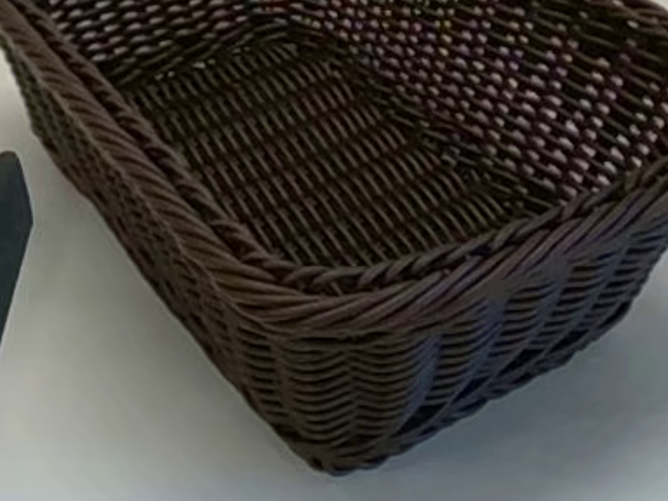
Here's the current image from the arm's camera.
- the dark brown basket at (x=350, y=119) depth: 479 millimeters
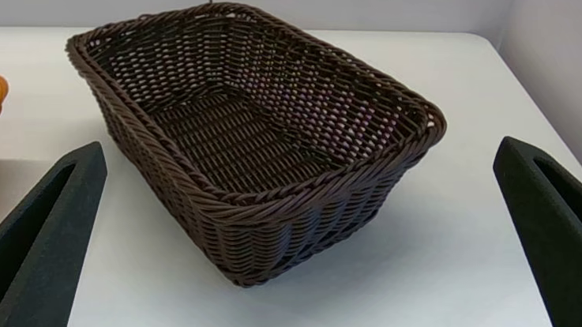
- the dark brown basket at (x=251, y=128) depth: 487 millimeters
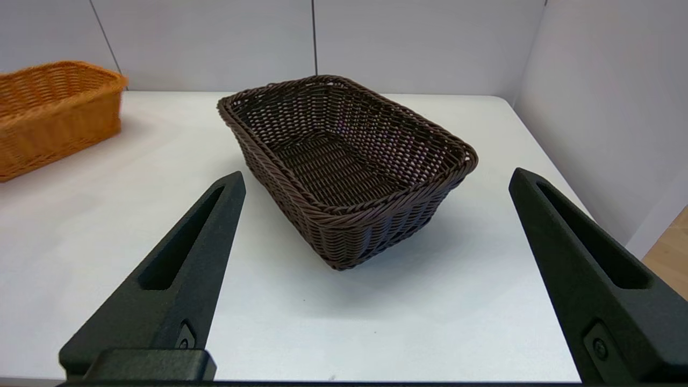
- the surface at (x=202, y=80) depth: 689 millimeters
